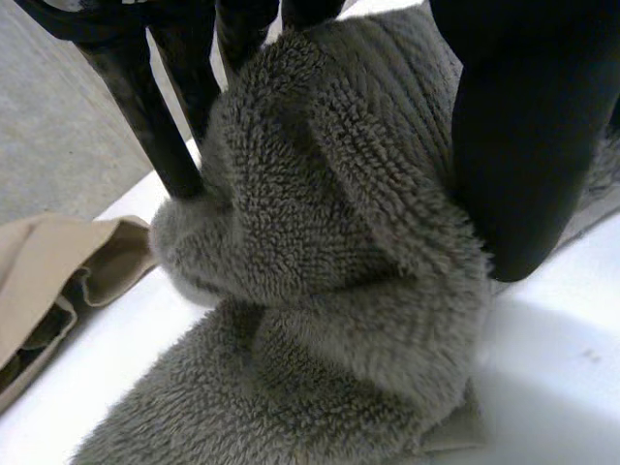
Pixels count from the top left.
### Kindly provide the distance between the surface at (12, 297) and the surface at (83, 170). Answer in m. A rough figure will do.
approx. 0.33 m

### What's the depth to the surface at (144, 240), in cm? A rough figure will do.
approx. 28 cm

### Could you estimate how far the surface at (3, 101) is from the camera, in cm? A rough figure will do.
approx. 48 cm

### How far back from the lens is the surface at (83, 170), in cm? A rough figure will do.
approx. 54 cm

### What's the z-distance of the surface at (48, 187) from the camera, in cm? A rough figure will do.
approx. 52 cm

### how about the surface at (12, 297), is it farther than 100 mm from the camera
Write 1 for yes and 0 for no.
1

